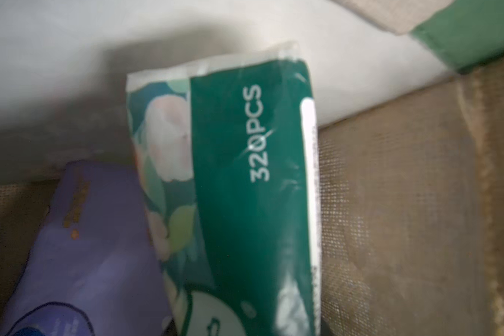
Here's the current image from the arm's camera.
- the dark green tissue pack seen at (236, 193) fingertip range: 5.7 cm.
